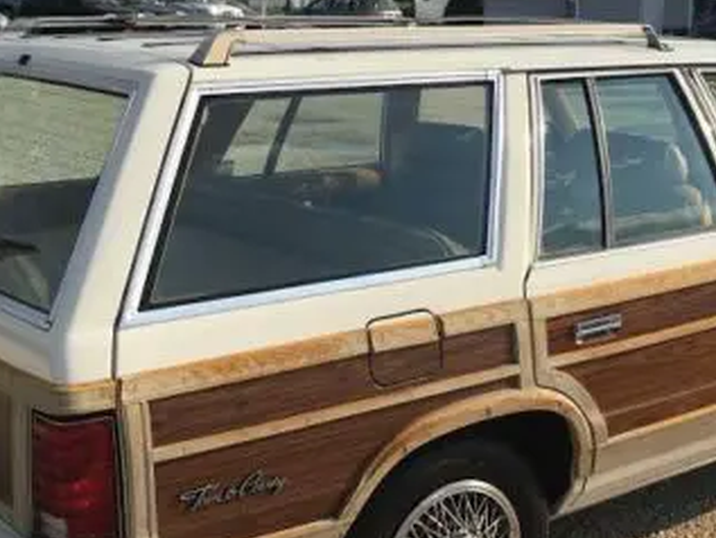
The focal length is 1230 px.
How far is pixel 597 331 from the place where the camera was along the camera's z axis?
3.30m

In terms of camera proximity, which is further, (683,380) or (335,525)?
(683,380)

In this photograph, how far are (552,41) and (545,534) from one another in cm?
144

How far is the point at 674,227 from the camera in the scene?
3.61 metres

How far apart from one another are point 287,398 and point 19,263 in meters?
0.69

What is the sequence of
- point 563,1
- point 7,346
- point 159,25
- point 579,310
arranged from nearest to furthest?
1. point 7,346
2. point 579,310
3. point 159,25
4. point 563,1

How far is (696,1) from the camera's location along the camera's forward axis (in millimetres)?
52254

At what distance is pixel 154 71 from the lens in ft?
9.31

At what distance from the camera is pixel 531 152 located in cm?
330

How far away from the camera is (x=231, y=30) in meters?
3.18

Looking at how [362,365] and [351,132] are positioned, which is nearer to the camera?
[362,365]

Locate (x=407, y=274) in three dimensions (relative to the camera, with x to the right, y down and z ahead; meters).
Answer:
(0.12, 0.01, 3.01)

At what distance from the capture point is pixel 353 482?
2.90m

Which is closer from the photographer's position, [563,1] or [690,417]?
[690,417]

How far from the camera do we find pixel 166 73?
2.82 meters

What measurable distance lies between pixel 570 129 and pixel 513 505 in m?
1.06

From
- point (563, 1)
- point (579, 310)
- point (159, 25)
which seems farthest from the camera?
point (563, 1)

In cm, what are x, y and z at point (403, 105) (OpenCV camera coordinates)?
(12, -44, 332)

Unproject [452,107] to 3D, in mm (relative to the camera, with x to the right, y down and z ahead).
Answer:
(257, -435, 3315)

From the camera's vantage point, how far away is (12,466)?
8.79 feet

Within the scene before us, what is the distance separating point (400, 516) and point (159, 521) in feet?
2.14

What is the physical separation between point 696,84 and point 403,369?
1500 mm

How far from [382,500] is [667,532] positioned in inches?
62.4
